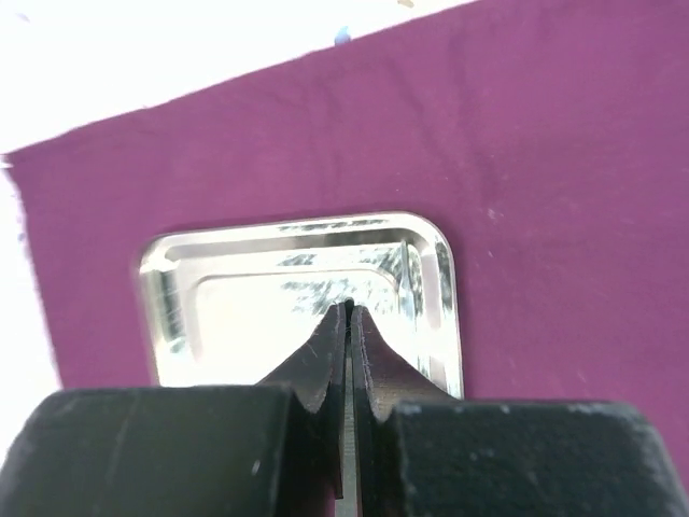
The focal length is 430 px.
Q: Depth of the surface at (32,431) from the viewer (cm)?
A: 3.2 cm
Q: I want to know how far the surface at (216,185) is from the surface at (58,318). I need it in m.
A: 0.222 m
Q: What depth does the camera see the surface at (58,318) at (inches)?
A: 15.5 in
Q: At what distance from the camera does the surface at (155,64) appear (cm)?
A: 31.8 cm
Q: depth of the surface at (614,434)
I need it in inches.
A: 1.2 in
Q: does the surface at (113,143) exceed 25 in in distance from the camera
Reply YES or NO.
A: NO
